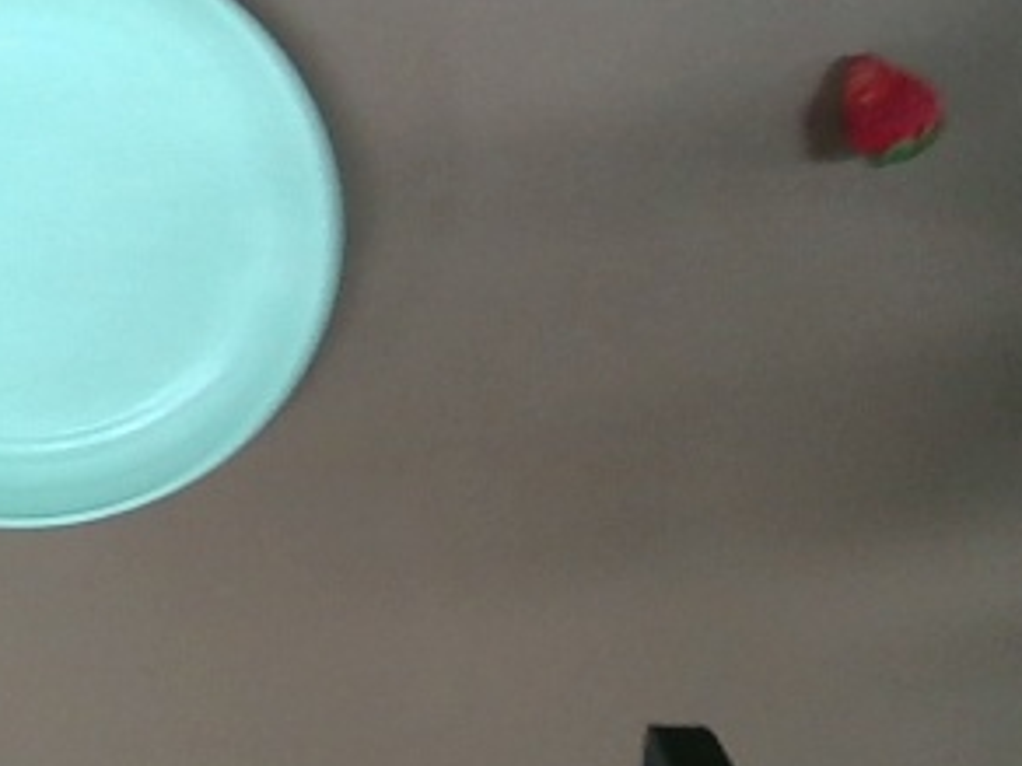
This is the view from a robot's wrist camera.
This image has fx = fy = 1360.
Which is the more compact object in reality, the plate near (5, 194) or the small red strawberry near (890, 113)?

The small red strawberry

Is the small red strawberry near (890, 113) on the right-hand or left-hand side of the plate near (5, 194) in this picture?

Right

